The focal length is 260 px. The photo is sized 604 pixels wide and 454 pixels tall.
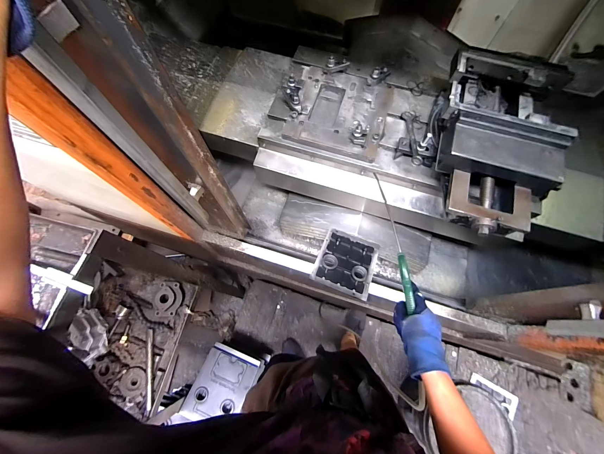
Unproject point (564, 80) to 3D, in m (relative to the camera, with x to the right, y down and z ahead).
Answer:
(0.775, -0.431, 0.767)

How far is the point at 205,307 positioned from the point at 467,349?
4.355 ft

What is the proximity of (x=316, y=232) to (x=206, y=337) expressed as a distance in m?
0.884

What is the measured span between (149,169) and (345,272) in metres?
0.672

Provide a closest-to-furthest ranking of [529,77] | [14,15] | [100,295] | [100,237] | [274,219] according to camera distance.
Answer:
[14,15] < [100,237] < [529,77] < [100,295] < [274,219]

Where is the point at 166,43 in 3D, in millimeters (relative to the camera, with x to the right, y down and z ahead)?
(-600, -814, 1153)

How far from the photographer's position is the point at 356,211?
1.066 m

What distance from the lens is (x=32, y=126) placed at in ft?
1.353

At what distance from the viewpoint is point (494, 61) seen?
77.8 cm

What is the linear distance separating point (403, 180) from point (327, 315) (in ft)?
2.544

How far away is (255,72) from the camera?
3.472 feet

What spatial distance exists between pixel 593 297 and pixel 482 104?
600 mm

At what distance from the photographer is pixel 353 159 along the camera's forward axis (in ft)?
2.913

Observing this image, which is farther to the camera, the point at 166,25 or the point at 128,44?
the point at 166,25

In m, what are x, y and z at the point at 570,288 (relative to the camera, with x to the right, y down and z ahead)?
(0.596, 0.136, 0.577)

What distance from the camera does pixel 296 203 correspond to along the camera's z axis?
113.3cm

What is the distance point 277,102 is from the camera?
38.25 inches

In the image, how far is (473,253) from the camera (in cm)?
118.2

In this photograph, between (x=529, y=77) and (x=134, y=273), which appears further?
(x=134, y=273)

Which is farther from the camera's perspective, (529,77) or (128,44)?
(529,77)

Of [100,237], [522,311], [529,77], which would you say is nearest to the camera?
[100,237]

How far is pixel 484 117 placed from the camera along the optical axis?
712 mm

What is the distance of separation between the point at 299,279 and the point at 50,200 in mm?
1742
